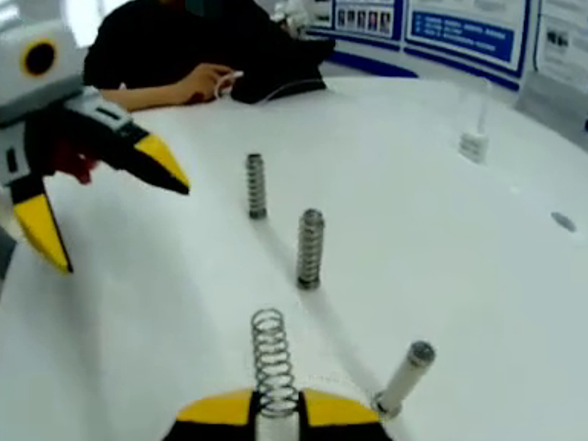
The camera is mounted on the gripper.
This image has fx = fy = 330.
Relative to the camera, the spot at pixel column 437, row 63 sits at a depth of 221.8 centimetres.
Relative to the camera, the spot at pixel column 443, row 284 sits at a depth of 22.0 centimetres.
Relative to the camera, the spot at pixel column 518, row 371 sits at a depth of 15.5 centimetres.
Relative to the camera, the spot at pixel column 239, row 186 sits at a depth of 32.6 centimetres.
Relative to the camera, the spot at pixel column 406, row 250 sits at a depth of 25.1 centimetres.
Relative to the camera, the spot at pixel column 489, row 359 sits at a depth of 16.6 centimetres.
